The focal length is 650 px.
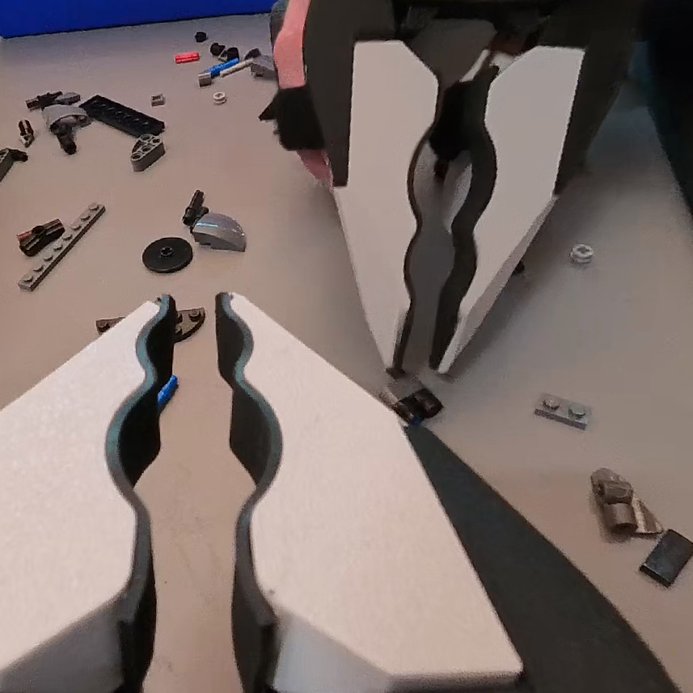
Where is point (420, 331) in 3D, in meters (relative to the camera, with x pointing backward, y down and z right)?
(-0.270, -0.006, 0.025)

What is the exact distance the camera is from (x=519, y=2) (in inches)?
7.79

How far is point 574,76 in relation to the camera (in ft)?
0.686

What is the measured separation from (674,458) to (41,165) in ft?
1.090

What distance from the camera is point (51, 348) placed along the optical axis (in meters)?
0.262

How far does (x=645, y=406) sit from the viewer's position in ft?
0.818

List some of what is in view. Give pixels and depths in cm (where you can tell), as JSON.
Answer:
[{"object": "long grey plate", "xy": [65, 243], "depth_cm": 30.2}, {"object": "blue pin", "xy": [168, 390]}]

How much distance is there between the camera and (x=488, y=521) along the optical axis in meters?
0.085

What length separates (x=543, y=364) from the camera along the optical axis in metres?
0.261

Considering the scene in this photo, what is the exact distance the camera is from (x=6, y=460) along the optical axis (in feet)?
0.261

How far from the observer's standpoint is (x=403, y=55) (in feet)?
0.656

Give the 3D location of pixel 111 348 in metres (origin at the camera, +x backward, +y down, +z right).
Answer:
(-0.107, 0.000, -0.041)
